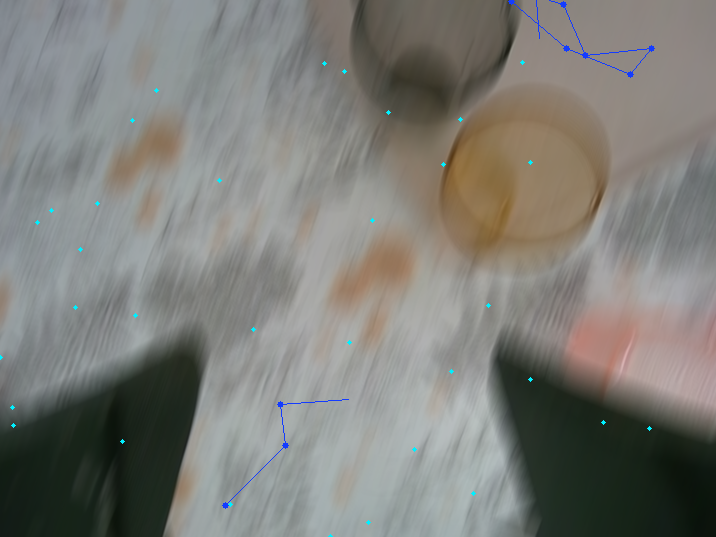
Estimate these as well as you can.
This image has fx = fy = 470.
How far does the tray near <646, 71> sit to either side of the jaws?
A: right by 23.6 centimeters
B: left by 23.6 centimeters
A: right by 23.6 centimeters
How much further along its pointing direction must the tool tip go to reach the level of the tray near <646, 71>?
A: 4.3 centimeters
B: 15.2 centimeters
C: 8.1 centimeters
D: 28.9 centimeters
D: 28.9 centimeters
